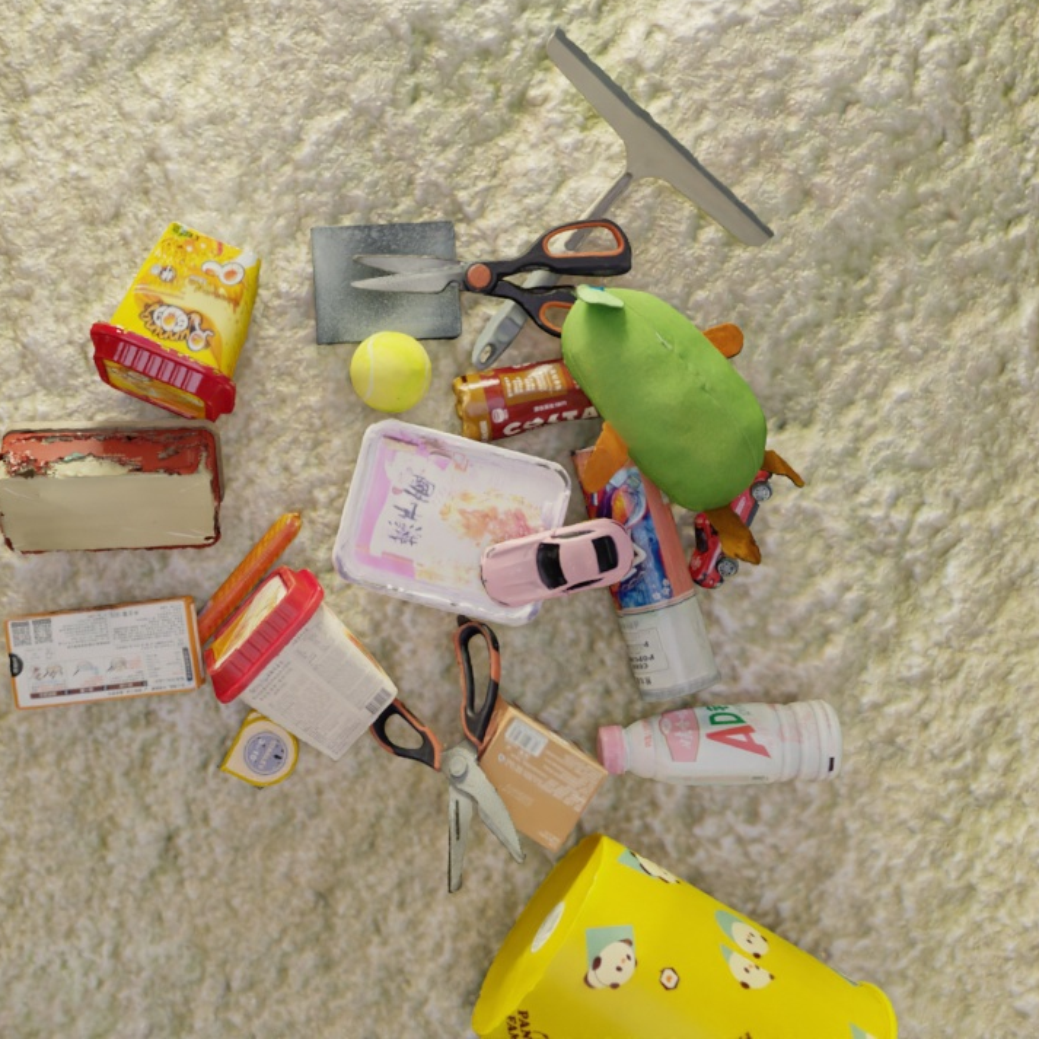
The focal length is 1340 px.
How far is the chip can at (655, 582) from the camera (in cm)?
109.9
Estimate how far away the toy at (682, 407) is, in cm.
103.2
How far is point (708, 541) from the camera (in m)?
1.092
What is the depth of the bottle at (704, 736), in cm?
111.3
